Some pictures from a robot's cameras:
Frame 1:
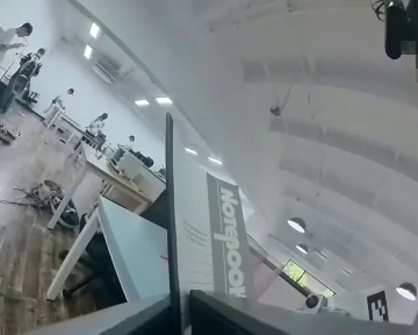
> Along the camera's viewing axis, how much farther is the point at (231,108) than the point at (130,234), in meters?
Roughly 3.0 m
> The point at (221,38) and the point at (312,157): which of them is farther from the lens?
The point at (312,157)
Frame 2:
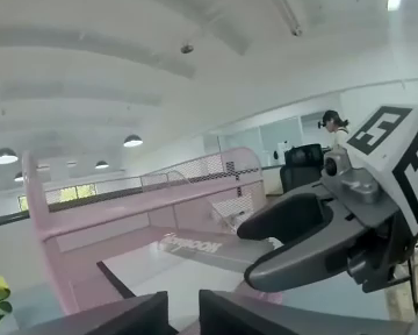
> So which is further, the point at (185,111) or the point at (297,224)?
The point at (185,111)
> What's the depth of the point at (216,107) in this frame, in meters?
Roughly 3.9 m
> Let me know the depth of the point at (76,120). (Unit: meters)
Roughly 3.9 m
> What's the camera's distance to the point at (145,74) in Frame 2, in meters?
Roughly 3.5 m
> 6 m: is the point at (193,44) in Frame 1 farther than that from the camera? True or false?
False
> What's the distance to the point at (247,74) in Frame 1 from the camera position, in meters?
Roughly 3.3 m
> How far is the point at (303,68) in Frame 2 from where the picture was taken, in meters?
Roughly 2.9 m
